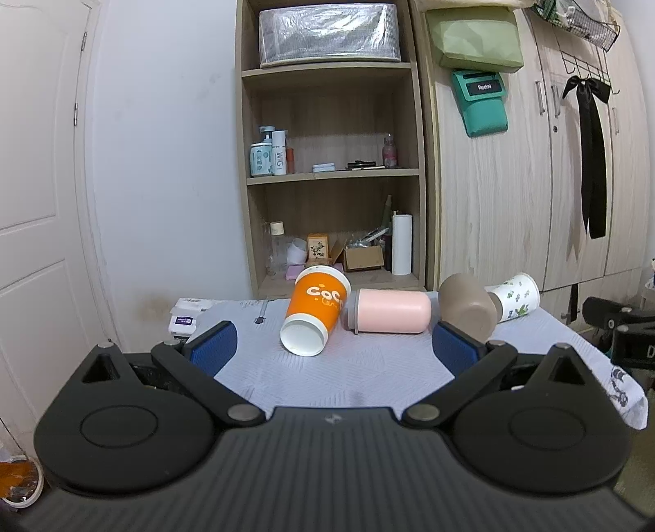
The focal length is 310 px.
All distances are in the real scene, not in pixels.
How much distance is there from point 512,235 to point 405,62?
21.99 inches

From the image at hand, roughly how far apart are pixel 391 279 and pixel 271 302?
17.26 inches

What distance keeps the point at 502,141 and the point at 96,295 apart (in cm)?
165.0

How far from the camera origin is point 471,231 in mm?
745

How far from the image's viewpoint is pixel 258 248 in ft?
2.866

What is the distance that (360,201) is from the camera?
1057 millimetres

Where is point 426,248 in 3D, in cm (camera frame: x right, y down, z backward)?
(26.5, -1.1, -82.4)

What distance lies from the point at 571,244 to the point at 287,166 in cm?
92.4

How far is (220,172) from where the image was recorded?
1.085 meters

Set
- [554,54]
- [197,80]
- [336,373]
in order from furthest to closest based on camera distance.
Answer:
[197,80] → [554,54] → [336,373]

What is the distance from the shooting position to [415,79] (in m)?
0.701

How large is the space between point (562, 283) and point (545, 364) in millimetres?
1009

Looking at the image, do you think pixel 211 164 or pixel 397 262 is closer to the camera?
pixel 397 262

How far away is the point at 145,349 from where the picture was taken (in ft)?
4.175

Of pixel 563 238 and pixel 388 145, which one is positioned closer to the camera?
pixel 563 238

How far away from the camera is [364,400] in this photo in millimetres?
292

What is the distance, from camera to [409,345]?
0.391m

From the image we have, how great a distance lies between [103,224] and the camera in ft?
3.623

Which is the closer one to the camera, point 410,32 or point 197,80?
point 410,32

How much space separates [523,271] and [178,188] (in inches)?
49.60

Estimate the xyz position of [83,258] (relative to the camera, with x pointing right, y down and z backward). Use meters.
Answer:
(-1.081, 0.026, -1.009)

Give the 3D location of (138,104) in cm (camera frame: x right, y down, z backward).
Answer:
(-81.2, -62.6, -98.9)

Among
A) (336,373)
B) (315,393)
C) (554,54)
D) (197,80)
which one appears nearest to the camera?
(315,393)
